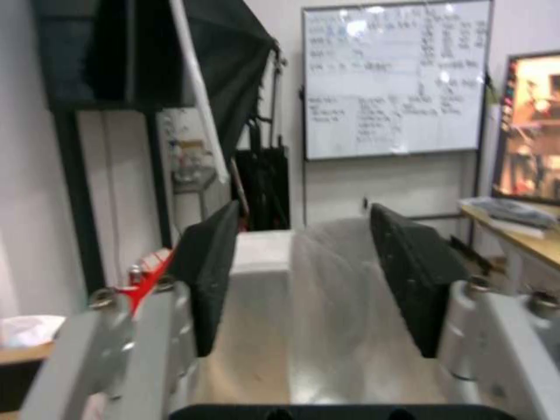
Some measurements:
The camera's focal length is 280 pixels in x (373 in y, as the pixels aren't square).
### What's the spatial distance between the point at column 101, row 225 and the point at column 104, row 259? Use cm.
8.5 centimetres

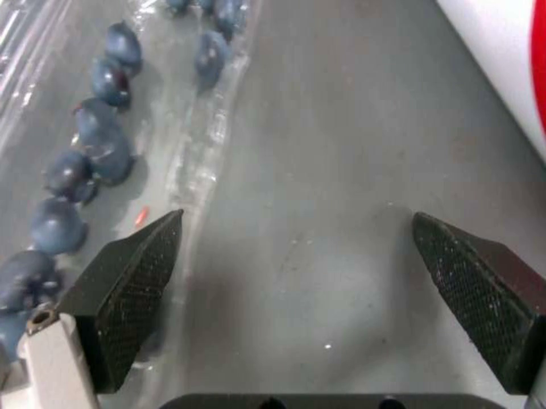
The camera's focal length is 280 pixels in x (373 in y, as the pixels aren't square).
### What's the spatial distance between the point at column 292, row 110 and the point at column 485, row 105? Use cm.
9.8 centimetres

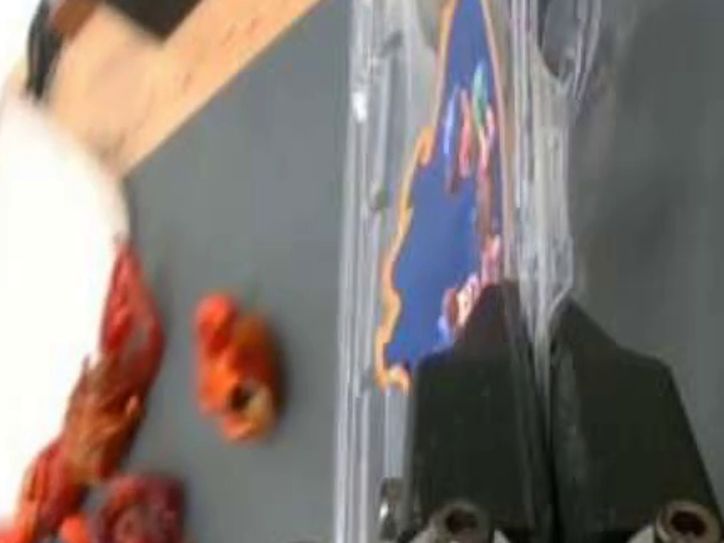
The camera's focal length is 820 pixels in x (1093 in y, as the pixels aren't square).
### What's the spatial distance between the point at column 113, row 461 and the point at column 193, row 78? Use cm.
18.3 centimetres

